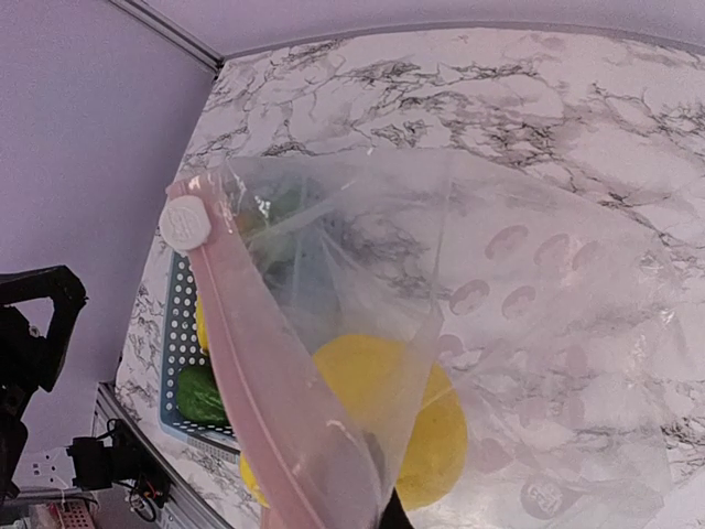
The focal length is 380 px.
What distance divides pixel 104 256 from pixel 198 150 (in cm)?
27.6

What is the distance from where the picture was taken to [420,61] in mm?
414

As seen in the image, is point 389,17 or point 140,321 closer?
point 389,17

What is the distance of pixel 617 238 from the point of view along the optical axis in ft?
0.876

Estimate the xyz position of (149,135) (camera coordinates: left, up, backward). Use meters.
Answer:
(0.383, 0.248, -0.655)

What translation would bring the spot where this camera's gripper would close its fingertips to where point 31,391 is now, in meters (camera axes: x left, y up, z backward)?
(0.165, -0.017, -0.051)

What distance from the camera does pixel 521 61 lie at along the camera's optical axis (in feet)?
1.129

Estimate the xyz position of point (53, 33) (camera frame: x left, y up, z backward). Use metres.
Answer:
(0.506, 0.397, -0.443)

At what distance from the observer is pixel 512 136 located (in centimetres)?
33.7

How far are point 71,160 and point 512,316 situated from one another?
2.335 ft

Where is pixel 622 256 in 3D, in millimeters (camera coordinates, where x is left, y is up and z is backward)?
(-237, 4, -262)

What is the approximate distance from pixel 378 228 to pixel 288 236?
8.9cm

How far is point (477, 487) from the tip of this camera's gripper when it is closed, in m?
0.268

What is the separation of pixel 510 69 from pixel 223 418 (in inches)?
19.51

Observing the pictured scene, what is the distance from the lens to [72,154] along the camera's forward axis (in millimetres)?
540

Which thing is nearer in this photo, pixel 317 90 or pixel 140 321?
pixel 317 90

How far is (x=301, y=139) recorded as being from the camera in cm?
48.8

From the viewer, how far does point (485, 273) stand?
1.052 ft

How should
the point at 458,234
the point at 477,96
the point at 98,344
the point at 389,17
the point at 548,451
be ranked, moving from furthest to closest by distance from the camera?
1. the point at 98,344
2. the point at 389,17
3. the point at 477,96
4. the point at 458,234
5. the point at 548,451

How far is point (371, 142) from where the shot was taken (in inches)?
16.72

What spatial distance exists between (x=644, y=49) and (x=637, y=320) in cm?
28.3

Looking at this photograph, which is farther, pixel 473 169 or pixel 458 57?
pixel 458 57

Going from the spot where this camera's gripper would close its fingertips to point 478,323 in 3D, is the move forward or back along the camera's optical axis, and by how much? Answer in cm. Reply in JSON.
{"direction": "forward", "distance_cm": 21.4}

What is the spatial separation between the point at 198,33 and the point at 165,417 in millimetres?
683

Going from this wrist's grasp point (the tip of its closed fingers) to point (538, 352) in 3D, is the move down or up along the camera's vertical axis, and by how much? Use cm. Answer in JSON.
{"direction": "down", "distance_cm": 2.5}

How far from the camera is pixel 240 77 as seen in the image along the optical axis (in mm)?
611

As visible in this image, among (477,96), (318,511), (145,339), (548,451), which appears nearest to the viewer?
(318,511)
